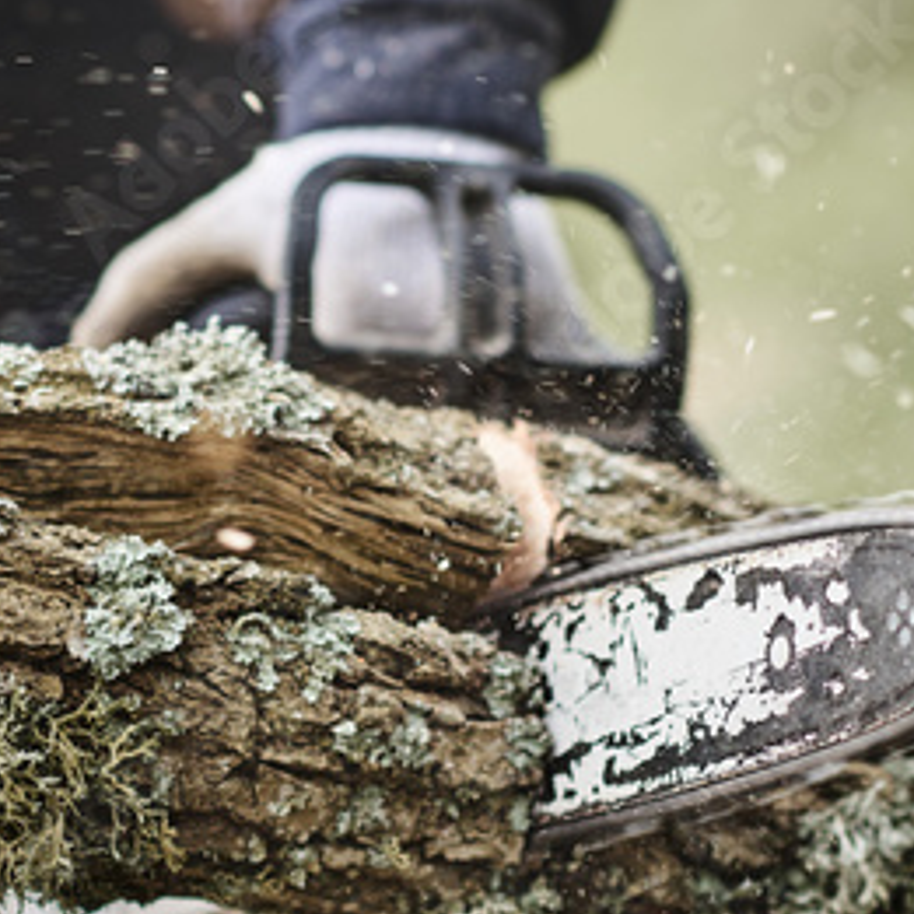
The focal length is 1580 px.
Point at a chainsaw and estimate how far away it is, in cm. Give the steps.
Position in the image: (674, 611)
Endpoints: (351, 155), (842, 758)
Span in pixels = √((842 − 351)² + (758 − 155)²) = 778 px
Actual span ≈ 20.1 cm
Depth = focal length × actual span / span in pixels = 1580 × 20.1 / 778 = 40.8 cm
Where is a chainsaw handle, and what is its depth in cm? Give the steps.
Position in the image: (499, 295)
Endpoints: (288, 225), (684, 358)
Span in pixels = √((684 − 288)² + (358 − 225)²) = 418 px
Actual span ≈ 12.6 cm
Depth = focal length × actual span / span in pixels = 1580 × 12.6 / 418 = 47.6 cm
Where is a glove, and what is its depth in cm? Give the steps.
Position in the image: (348, 253)
Endpoints: (124, 253), (565, 253)
Span in pixels = 565 − 124 = 441 px
Actual span ≈ 15.6 cm
Depth = focal length × actual span / span in pixels = 1580 × 15.6 / 441 = 55.9 cm
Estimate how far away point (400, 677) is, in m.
0.421
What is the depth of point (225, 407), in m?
0.407
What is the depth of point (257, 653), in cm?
40.6
